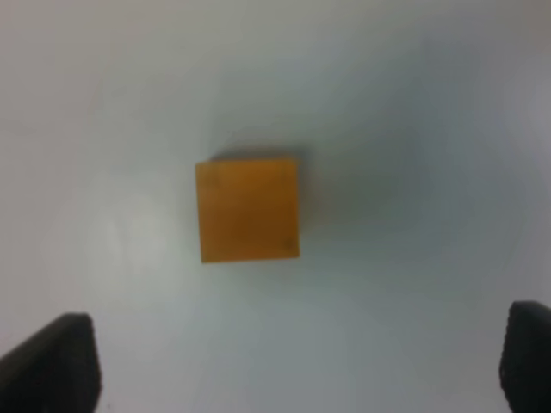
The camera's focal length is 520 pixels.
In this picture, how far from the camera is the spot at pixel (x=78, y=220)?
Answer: It's roughly 0.233 m from the lens.
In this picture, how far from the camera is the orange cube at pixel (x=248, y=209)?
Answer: It's roughly 0.200 m from the lens.
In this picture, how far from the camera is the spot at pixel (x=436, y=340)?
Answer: It's roughly 0.245 m from the lens.
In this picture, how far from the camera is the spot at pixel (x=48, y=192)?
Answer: It's roughly 0.232 m from the lens.
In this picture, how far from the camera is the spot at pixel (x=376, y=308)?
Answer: It's roughly 0.243 m from the lens.
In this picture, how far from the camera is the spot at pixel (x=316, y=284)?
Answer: It's roughly 0.240 m from the lens.
